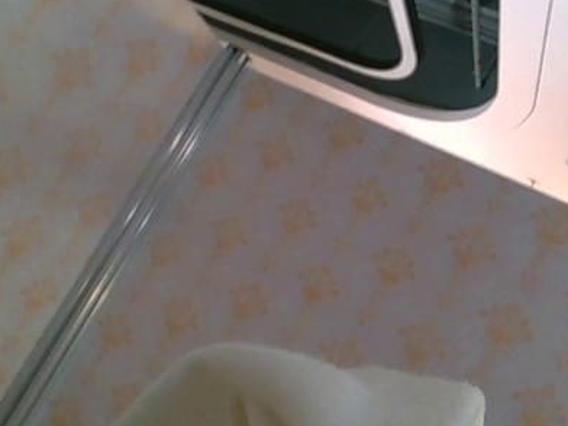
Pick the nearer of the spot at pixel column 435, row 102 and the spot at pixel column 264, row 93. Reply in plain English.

Between the spot at pixel column 435, row 102 and the spot at pixel column 264, row 93, the lens is nearest to the spot at pixel column 264, row 93.

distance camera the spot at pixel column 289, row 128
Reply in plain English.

The range from the camera to the spot at pixel column 289, row 128 is 0.761 m.

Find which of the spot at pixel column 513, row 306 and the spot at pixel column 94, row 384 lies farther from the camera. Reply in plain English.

Seen from the camera, of the spot at pixel column 513, row 306 and the spot at pixel column 94, row 384 the further one is the spot at pixel column 94, row 384.

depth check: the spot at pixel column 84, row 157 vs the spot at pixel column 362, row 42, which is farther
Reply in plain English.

Of the spot at pixel column 84, row 157 and the spot at pixel column 362, row 42, the more remote from the camera is the spot at pixel column 362, row 42.

